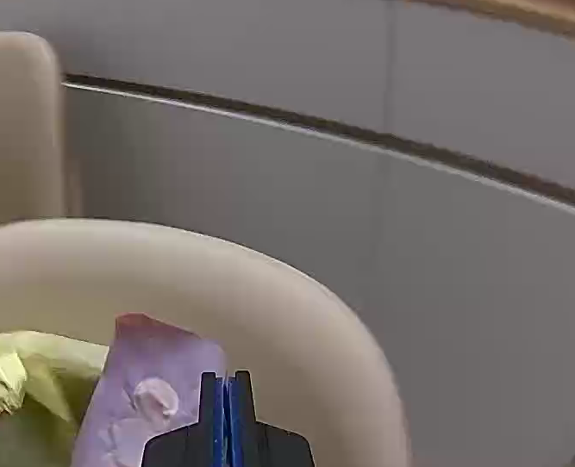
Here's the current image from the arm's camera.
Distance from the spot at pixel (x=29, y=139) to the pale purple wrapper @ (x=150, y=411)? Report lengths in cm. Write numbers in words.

Seventy-four centimetres

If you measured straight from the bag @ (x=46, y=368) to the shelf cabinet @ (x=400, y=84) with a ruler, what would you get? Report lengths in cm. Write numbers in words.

Fifty centimetres

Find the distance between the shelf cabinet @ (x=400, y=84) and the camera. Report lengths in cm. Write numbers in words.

Sixty-one centimetres

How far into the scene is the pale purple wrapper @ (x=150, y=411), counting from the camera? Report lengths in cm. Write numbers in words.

Thirteen centimetres

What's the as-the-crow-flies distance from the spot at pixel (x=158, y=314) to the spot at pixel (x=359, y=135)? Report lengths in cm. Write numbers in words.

Forty-six centimetres

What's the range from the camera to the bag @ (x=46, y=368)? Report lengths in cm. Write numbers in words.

Twenty-nine centimetres

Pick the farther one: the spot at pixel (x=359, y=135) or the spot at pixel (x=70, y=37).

The spot at pixel (x=70, y=37)

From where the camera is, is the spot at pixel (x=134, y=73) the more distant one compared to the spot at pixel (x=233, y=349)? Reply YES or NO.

YES

